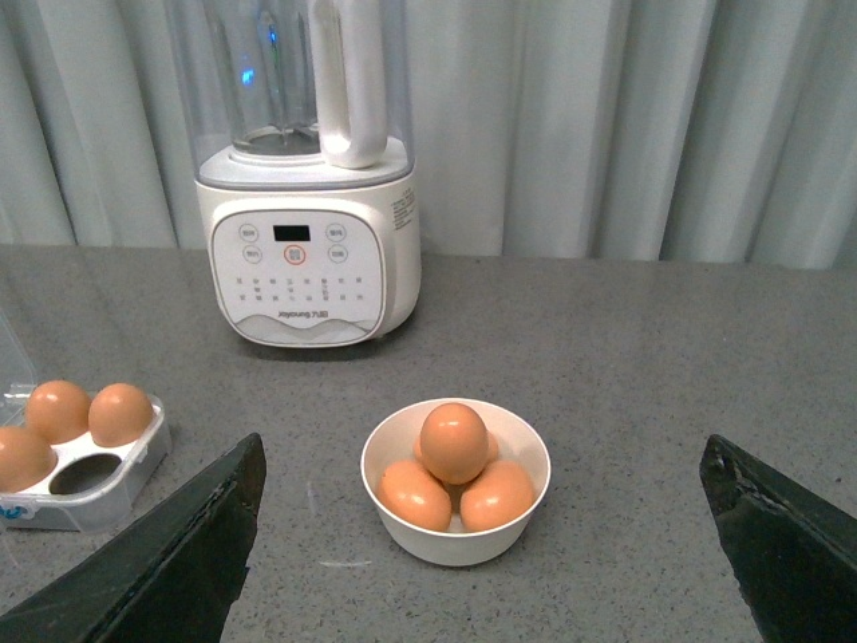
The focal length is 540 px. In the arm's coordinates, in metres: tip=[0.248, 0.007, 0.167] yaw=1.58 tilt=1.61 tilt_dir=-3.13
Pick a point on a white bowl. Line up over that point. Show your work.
White bowl: at (453, 548)
Spot straight below the gripper: below the image
Gap right in the image ~ 0.001 m
Gap up in the image ~ 0.132 m
Image right, in the arm's axes = (cos(yaw), sin(yaw)) = (cos(1.58), sin(1.58)) = (-0.009, 1.000)
Image up, in the arm's axes = (-sin(yaw), cos(yaw)) = (-1.000, -0.009)
Move = gap right * image right + gap up * image up = 0.001 * (-0.009, 1.000) + 0.132 * (-1.000, -0.009) = (-0.132, 0.000) m
Target = tip + move = (0.248, 0.007) + (-0.132, 0.000) = (0.116, 0.007) m
Distance to move = sqrt((-0.132)**2 + 0.000**2) = 0.132 m
Lined up before the move (within 0.02 m)? 0.132 >= 0.02, so no
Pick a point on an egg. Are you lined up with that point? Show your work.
Egg: at (58, 405)
Spot straight below the gripper: below the image
Gap right in the image ~ -0.276 m
Gap up in the image ~ 0.227 m
Image right, in the arm's axes = (cos(yaw), sin(yaw)) = (cos(1.58), sin(1.58)) = (-0.009, 1.000)
Image up, in the arm's axes = (-sin(yaw), cos(yaw)) = (-1.000, -0.009)
Move = gap right * image right + gap up * image up = -0.276 * (-0.009, 1.000) + 0.227 * (-1.000, -0.009) = (-0.225, -0.278) m
Target = tip + move = (0.248, 0.007) + (-0.225, -0.278) = (0.023, -0.271) m
Distance to move = sqrt((-0.225)**2 + (-0.278)**2) = 0.358 m
Lined up (within 0.02 m)? 0.358 >= 0.02, so no
